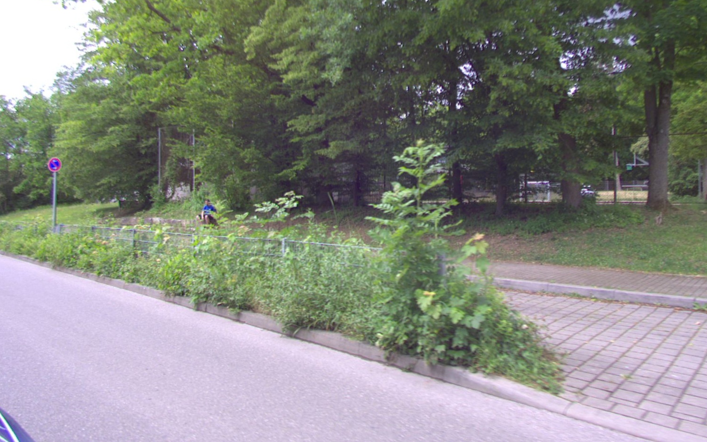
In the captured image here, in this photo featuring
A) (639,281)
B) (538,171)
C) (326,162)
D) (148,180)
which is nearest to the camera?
(639,281)

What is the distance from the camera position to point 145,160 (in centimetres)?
2847

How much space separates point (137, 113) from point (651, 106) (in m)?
24.6

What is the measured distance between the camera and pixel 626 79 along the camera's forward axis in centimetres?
989

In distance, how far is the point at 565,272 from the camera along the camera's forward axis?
8.54 metres

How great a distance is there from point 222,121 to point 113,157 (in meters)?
16.1

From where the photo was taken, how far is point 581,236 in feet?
36.3

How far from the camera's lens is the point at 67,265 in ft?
36.4

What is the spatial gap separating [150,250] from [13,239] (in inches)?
355

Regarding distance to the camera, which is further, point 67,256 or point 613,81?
point 67,256

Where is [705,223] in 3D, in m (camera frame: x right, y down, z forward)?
(8.84, 0.07, 11.29)

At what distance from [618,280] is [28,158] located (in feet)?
212

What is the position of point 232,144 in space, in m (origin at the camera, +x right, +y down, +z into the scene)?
(-4.05, -2.52, 15.99)

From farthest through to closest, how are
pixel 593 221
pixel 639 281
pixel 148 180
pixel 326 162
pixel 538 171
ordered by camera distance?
pixel 148 180 → pixel 326 162 → pixel 538 171 → pixel 593 221 → pixel 639 281

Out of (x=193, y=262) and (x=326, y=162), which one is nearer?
(x=193, y=262)

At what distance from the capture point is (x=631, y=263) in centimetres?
909

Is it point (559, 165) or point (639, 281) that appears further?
point (559, 165)

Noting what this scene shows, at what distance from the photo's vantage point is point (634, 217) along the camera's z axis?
459 inches

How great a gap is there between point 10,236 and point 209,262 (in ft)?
40.8

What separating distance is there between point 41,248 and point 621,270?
45.3 feet

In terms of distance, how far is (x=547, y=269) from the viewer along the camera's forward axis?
8951mm

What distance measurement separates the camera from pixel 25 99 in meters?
61.6

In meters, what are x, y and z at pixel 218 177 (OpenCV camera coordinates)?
(-5.69, -1.81, 20.29)
